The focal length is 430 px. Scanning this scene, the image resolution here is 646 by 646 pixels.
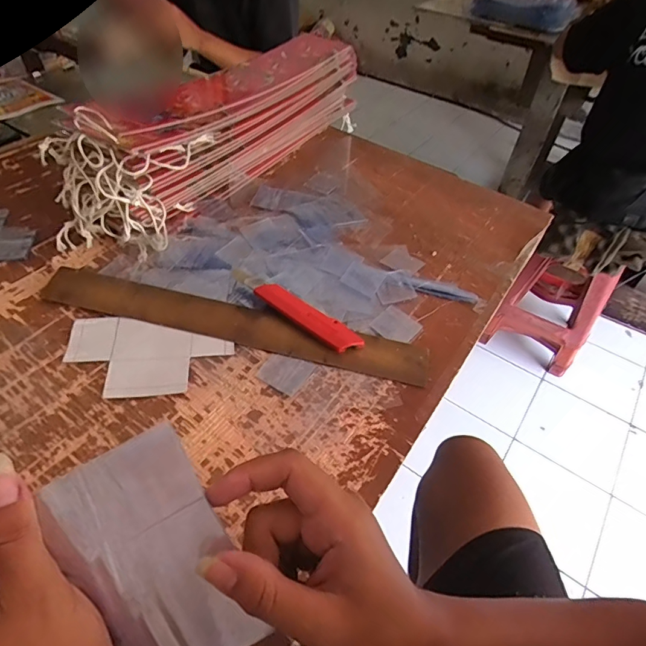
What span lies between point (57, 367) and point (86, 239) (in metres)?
0.20

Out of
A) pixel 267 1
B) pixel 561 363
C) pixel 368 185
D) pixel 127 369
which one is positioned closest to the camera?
pixel 127 369

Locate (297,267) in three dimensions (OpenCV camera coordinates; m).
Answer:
(-0.032, -0.069, 0.545)

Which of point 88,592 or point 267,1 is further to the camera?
point 267,1

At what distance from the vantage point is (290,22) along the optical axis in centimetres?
125.3

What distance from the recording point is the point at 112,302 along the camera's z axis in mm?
491

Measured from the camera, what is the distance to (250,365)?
463mm

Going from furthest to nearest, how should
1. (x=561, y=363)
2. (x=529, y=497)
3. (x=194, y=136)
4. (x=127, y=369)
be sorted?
(x=561, y=363) → (x=529, y=497) → (x=194, y=136) → (x=127, y=369)

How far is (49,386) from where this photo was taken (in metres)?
0.43

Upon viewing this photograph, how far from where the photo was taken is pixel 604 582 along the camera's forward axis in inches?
53.33

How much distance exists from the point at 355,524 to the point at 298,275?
34.9 centimetres

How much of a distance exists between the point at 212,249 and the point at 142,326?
5.53 inches

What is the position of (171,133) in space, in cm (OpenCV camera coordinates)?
(-18.8, -23.6, 53.8)

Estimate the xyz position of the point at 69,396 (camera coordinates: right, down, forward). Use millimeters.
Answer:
(-245, 71, 419)

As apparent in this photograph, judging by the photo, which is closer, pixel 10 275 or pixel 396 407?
pixel 396 407

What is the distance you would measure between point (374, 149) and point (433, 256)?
11.51 inches

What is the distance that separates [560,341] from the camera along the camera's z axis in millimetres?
1534

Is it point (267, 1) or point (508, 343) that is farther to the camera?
point (508, 343)

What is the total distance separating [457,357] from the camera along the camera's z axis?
1.634 feet

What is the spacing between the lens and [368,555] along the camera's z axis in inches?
8.93

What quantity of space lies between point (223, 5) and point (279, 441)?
54.74 inches

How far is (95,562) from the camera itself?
22.1 cm

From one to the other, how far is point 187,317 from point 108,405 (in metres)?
0.12
